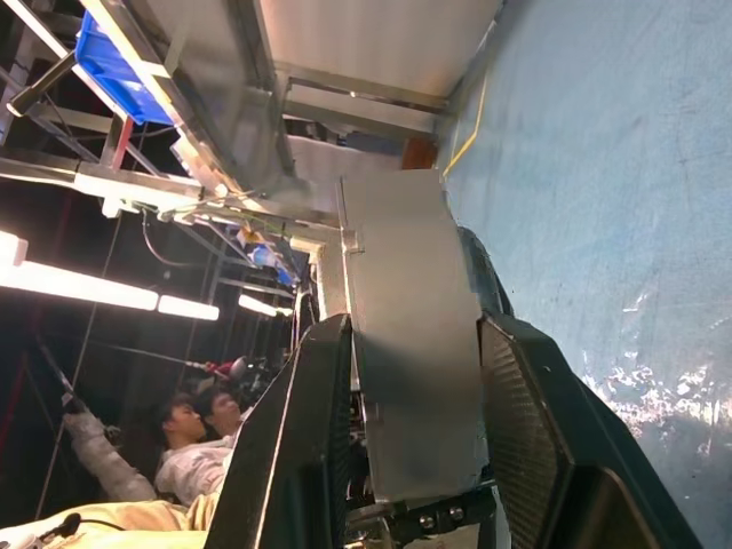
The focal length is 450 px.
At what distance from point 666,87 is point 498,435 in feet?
0.850

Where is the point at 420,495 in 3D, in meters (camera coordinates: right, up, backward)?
(0.013, -0.046, -0.094)

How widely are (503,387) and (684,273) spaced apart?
0.176 meters

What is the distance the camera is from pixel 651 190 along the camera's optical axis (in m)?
0.239

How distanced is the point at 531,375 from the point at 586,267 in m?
0.244

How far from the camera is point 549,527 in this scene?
6.3cm

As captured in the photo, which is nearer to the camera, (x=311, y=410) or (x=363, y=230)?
(x=311, y=410)

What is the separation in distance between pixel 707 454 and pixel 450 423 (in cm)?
14.4

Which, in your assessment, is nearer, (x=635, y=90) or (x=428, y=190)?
(x=428, y=190)

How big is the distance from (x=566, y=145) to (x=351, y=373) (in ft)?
1.089

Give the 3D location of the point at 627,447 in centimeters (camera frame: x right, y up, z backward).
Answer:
(3.7, -2.4, -6.2)

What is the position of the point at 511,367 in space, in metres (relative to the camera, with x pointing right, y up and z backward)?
(0.026, -0.016, -0.076)

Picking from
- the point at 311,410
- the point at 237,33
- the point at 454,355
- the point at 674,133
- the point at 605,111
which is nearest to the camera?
the point at 311,410

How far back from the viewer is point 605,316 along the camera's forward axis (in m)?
0.254

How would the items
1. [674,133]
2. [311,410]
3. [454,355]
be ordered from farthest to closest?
[674,133] → [454,355] → [311,410]

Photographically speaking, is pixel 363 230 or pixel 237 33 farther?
pixel 237 33

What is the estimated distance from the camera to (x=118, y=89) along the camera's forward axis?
0.734 m

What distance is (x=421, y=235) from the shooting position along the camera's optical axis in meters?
0.103

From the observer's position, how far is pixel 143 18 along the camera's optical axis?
0.492m

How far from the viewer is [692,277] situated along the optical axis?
19.8 centimetres

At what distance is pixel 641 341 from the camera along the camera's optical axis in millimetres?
221

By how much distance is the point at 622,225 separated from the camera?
25.5cm

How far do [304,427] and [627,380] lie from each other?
21.5 cm
